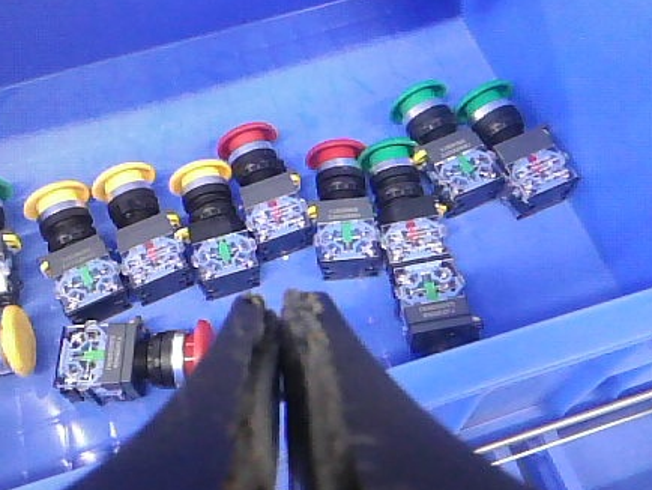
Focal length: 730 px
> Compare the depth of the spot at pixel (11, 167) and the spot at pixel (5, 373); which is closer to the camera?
The spot at pixel (5, 373).
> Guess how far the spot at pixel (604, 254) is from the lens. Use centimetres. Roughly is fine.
42cm.
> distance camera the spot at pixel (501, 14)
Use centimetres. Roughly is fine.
45cm.
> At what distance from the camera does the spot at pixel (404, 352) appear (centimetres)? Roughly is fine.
40cm.
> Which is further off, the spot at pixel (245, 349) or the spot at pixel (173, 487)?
The spot at pixel (245, 349).
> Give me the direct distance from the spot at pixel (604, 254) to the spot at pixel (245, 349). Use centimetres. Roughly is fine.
36cm.
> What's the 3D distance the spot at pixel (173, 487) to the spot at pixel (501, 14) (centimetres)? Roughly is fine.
44cm.
